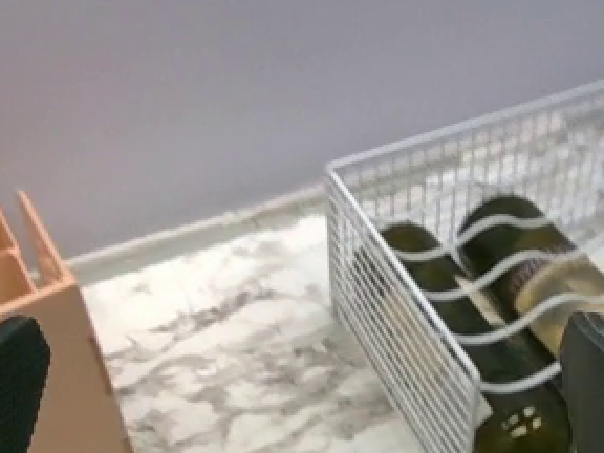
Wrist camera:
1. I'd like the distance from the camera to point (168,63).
~71.0 centimeters.
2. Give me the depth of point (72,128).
~71.3 centimeters.
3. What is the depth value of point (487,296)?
~63.1 centimeters.
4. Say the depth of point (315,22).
~73.7 centimeters.
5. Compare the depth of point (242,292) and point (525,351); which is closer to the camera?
Point (525,351).
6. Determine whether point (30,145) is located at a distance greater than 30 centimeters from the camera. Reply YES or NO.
YES.
